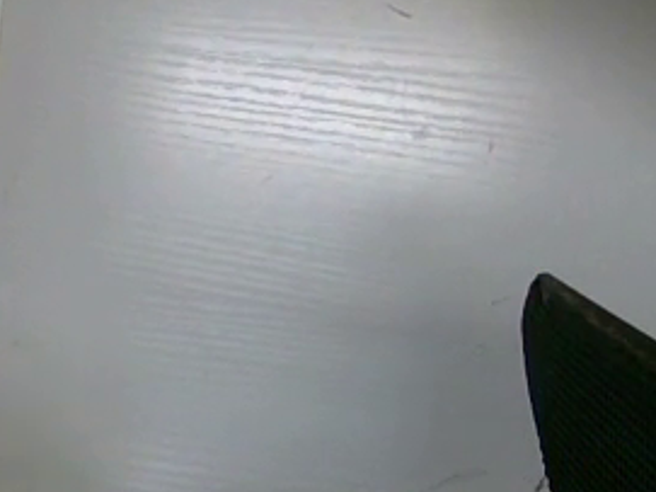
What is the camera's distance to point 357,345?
40.7cm

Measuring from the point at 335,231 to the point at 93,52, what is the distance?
132mm

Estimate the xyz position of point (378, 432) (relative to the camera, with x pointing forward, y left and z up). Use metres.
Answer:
(0.409, -0.021, -0.078)

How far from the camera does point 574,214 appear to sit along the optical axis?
15.59 inches

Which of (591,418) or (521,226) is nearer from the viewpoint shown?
(591,418)

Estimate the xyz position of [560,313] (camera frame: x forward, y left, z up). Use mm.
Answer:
(128, -30, -9)

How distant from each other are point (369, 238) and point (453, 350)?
0.058m

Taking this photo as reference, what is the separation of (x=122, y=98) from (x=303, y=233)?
0.325 ft

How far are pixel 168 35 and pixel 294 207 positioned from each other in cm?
9.3

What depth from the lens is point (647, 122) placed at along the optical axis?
0.391m

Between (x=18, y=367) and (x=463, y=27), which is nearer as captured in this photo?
(x=463, y=27)

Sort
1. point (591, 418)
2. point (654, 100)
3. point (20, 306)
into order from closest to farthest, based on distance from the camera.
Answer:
point (591, 418) < point (654, 100) < point (20, 306)

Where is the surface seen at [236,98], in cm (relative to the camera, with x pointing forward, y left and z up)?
(40.5, 4.0, 6.4)

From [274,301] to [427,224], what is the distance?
7.3cm

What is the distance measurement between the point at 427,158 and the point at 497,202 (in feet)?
0.112

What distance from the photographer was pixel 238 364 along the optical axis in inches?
16.24

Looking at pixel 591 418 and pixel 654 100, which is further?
pixel 654 100

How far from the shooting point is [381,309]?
15.97 inches

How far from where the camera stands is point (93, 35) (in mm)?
409

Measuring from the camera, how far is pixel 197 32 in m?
0.404

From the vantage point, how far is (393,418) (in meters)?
0.408

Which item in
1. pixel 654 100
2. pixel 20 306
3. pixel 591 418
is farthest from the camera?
pixel 20 306

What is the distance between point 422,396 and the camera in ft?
1.334
